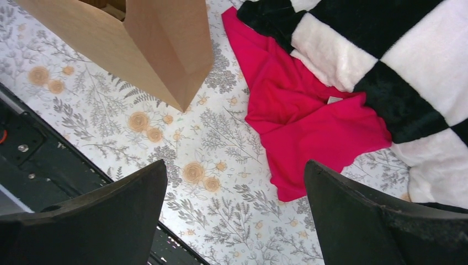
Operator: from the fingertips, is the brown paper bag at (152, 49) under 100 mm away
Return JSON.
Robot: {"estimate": false}
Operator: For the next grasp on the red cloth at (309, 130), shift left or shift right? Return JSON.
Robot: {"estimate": "right"}
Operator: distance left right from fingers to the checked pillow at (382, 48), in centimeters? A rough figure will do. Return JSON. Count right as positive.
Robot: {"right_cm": 23}
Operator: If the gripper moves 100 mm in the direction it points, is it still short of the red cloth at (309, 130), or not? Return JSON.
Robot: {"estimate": true}
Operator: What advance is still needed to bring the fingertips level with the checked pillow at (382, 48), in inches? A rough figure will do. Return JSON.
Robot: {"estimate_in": 10}
